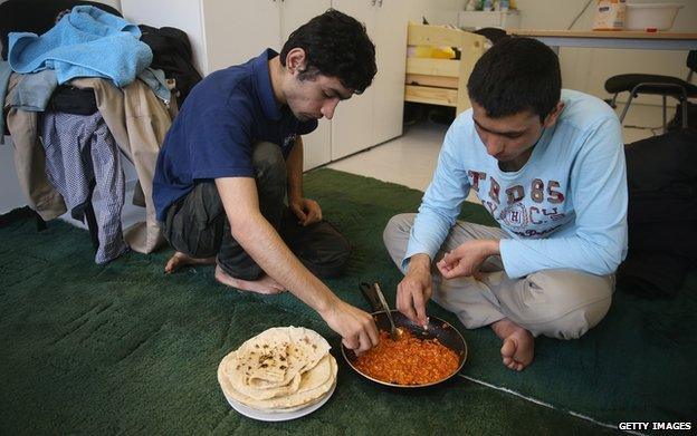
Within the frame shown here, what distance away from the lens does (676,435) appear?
2.94 ft

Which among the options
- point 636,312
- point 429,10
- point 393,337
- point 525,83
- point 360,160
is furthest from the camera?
point 429,10

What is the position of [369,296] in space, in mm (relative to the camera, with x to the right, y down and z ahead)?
(56, 212, 1214)

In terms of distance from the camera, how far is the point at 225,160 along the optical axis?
0.95 metres

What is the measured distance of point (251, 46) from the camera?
6.42ft

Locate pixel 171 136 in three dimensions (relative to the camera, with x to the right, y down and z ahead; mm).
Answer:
(-464, -214, 1172)

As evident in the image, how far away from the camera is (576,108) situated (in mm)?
946

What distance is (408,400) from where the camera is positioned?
95cm

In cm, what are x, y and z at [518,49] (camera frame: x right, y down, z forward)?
(31, -30, 80)

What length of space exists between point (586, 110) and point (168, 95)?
50.4 inches

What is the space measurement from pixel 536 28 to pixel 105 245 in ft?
16.4

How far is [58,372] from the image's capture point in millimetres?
1010

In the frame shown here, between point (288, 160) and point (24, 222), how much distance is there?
1104 mm

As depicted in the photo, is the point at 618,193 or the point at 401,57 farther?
the point at 401,57

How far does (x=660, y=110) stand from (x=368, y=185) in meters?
3.98

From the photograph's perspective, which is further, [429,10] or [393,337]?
[429,10]

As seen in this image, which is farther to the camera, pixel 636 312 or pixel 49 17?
pixel 49 17

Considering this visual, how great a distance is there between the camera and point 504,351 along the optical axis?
103 cm

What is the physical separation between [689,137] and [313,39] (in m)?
1.35

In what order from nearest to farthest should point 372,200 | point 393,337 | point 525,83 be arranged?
1. point 525,83
2. point 393,337
3. point 372,200

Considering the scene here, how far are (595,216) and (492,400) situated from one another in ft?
1.46

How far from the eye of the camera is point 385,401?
3.10 ft

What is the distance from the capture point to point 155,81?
1498mm
